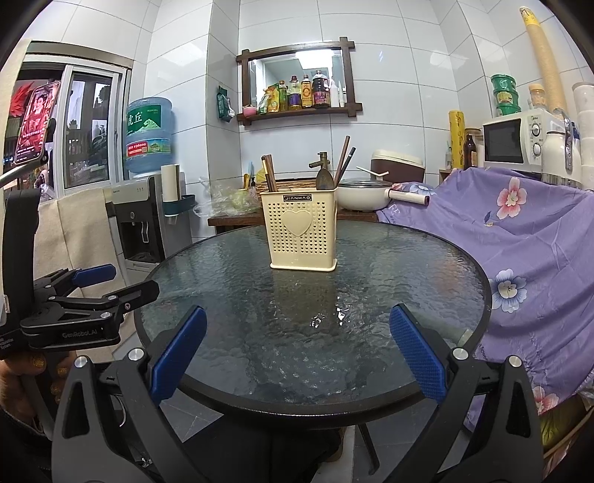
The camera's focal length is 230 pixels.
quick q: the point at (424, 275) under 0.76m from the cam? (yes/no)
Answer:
Yes.
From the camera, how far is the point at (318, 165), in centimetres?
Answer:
122.0cm.
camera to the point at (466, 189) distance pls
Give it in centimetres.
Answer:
82.8cm.
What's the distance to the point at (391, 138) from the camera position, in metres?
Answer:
1.211m.
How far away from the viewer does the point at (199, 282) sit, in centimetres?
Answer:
42.3cm.
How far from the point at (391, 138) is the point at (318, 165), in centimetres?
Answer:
50.3cm.
